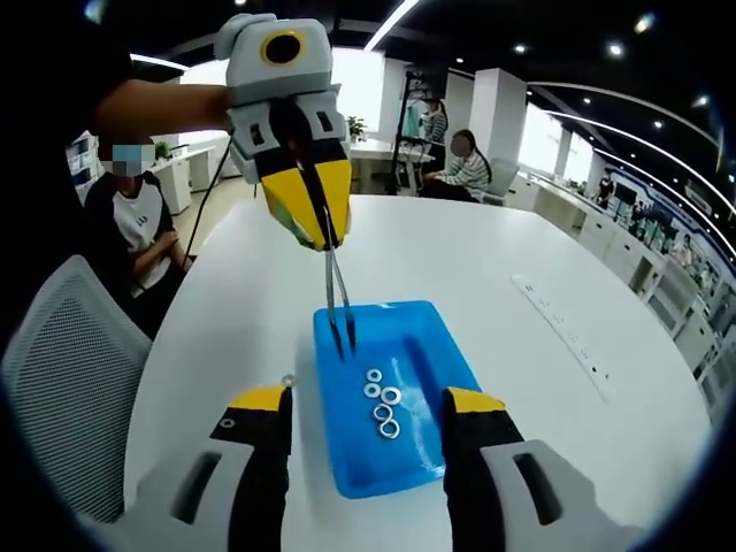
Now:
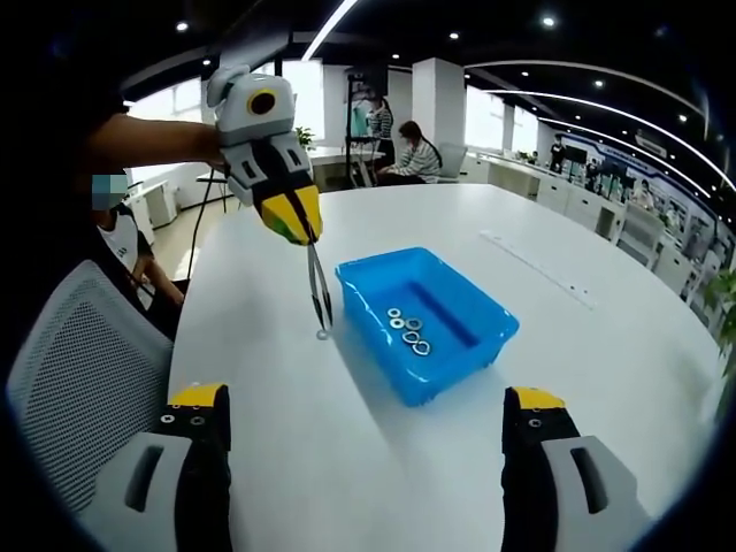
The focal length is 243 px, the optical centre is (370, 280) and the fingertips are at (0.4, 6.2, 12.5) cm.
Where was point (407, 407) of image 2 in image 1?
[346, 494]
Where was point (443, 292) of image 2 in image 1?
[438, 361]
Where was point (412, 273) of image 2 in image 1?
[412, 327]
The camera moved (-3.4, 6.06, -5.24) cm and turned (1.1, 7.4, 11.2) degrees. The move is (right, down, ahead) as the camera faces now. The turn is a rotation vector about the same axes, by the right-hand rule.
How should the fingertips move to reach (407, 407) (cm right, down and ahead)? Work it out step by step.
Match in image 1: (346, 494)
Lens distortion: too large to triangulate
Depth by eye ≈ 18.4 cm
Right of the camera ≈ 3.2 cm
Down from the camera ≈ 10.7 cm
Offset = (right, down, depth) - fingertips = (3.2, 10.7, 18.4) - (0.4, 6.2, 12.5) = (2.8, 4.5, 5.9) cm
Between the fingers? no
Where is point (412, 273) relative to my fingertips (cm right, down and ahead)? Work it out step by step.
Match in image 1: (412, 327)
Lens distortion: small
With the camera's turn undone = (412, 327) rotated by (-1.1, -7.4, -11.2) degrees = (389, 325)
Shift in y = 325 - 273 = 52 px
Pixels from centre = 325 - 280 = 45 px
Depth = (focal length × move down - pixels from centre × move ahead) / shift = (243 × 6.06 - 45 × (-5.24)) / 52 = (1472.58 - (-235.8)) / 52 = 1708.38 / 52 = 32.9 cm
Right of the camera ≈ 5.7 cm
Down from the camera ≈ -1.1 cm
Offset = (right, down, depth) - fingertips = (5.7, -1.1, 32.9) - (0.4, 6.2, 12.5) = (5.3, -7.3, 20.4) cm
Between the fingers? no
